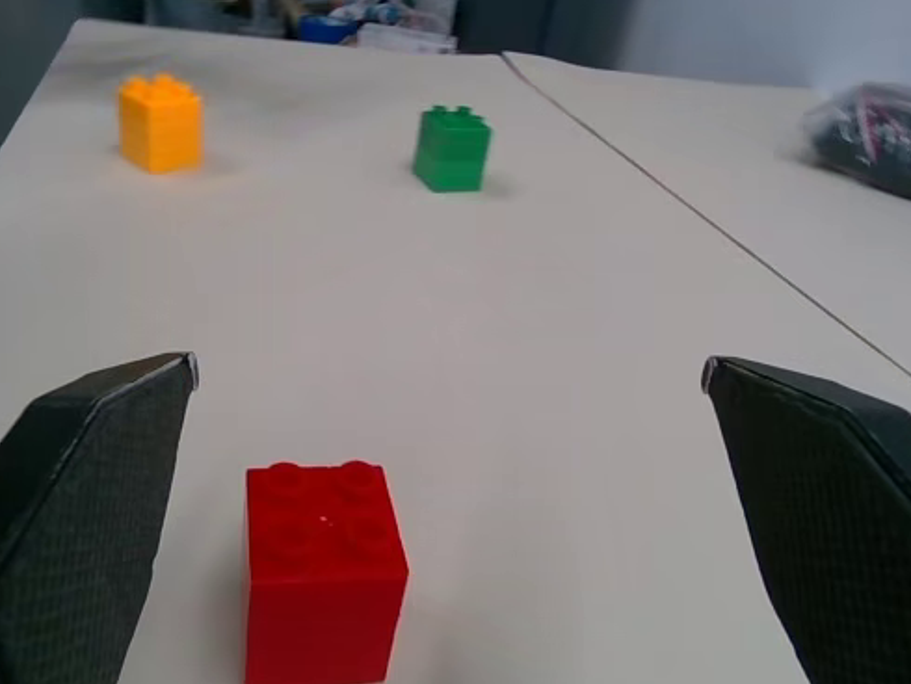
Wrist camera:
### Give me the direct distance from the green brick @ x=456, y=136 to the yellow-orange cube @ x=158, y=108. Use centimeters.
15.2 cm

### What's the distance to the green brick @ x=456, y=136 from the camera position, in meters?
0.394 m

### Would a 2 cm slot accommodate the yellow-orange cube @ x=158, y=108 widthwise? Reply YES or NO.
NO

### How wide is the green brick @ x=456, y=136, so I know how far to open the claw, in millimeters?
37 mm

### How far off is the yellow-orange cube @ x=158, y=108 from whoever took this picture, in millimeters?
355 mm

